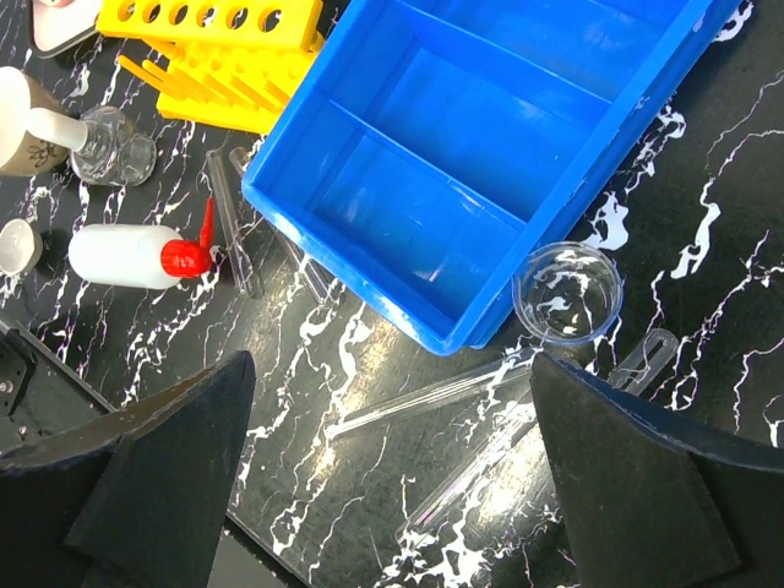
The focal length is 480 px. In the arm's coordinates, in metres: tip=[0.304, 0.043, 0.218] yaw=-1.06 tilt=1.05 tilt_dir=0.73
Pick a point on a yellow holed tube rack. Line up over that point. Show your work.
Yellow holed tube rack: pixel (233, 23)
Going straight down, the gripper lands at: (504, 364)
Gap right in the image: about -0.179 m
Gap up in the image: about 0.260 m
Image right, in the arm's axes = (cos(yaw), sin(yaw)) = (cos(-1.06), sin(-1.06)) = (0.489, -0.872)
Image up, in the arm's axes = (-sin(yaw), cos(yaw)) = (0.872, 0.489)
Move = gap right * image right + gap up * image up = -0.179 * (0.489, -0.872) + 0.260 * (0.872, 0.489) = (0.139, 0.283) m
Goal = tip + move = (0.304, 0.043) + (0.139, 0.283) = (0.443, 0.326) m
Length of the move = sqrt(0.139^2 + 0.283^2) = 0.315 m
Lined up before moving (within 0.02 m)? 0.315 >= 0.02, so no
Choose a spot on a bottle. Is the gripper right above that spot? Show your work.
Bottle: pixel (113, 153)
Going straight down, the gripper lands at: (504, 364)
Gap right in the image: about -0.354 m
Gap up in the image: about 0.204 m
Image right, in the arm's axes = (cos(yaw), sin(yaw)) = (cos(-1.06), sin(-1.06)) = (0.489, -0.872)
Image up, in the arm's axes = (-sin(yaw), cos(yaw)) = (0.872, 0.489)
Move = gap right * image right + gap up * image up = -0.354 * (0.489, -0.872) + 0.204 * (0.872, 0.489) = (0.005, 0.408) m
Goal = tip + move = (0.304, 0.043) + (0.005, 0.408) = (0.309, 0.451) m
Length of the move = sqrt(0.005^2 + 0.408^2) = 0.408 m
Lined up (within 0.02 m)? 0.408 >= 0.02, so no
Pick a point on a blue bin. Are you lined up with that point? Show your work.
Blue bin: pixel (453, 131)
Going straight down, the gripper lands at: (504, 364)
Gap right in the image: about -0.029 m
Gap up in the image: about 0.177 m
Image right, in the arm's axes = (cos(yaw), sin(yaw)) = (cos(-1.06), sin(-1.06)) = (0.489, -0.872)
Image up, in the arm's axes = (-sin(yaw), cos(yaw)) = (0.872, 0.489)
Move = gap right * image right + gap up * image up = -0.029 * (0.489, -0.872) + 0.177 * (0.872, 0.489) = (0.140, 0.112) m
Goal = tip + move = (0.304, 0.043) + (0.140, 0.112) = (0.444, 0.155) m
Length of the move = sqrt(0.140^2 + 0.112^2) = 0.179 m
Lined up (within 0.02 m)? 0.179 >= 0.02, so no
